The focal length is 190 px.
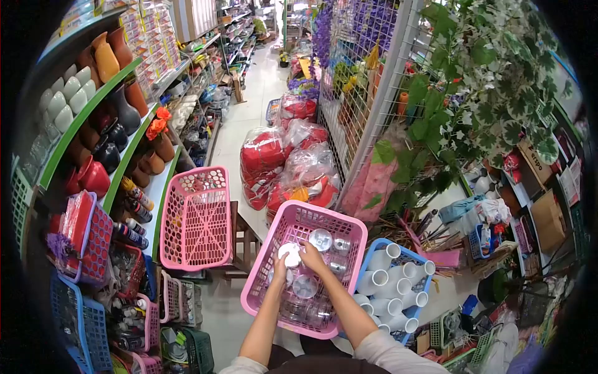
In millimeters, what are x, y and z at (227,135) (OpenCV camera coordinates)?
(-902, -591, 2099)

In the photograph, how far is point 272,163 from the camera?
1.377m

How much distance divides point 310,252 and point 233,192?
145.3 cm

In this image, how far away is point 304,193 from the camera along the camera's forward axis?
96.7 cm

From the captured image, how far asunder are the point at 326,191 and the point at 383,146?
0.507 meters

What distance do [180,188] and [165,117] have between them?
0.447 m

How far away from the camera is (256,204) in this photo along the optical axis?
1548mm

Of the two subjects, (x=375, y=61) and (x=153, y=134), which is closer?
(x=375, y=61)

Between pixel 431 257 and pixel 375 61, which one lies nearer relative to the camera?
pixel 375 61

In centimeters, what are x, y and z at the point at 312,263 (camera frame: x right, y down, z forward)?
(2.6, 22.1, 50.9)

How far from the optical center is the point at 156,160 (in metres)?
0.909

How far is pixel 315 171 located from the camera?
42.07 inches

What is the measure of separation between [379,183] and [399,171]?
9.2 centimetres

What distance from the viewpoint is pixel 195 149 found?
159.5cm

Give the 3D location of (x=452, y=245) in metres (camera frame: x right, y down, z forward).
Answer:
(0.869, 0.349, 0.820)

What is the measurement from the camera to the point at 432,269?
53.8 centimetres

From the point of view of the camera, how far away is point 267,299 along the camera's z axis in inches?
16.96

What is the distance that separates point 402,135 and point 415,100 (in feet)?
0.490

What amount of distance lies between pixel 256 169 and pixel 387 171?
988 mm

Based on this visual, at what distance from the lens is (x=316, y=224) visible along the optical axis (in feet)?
2.381
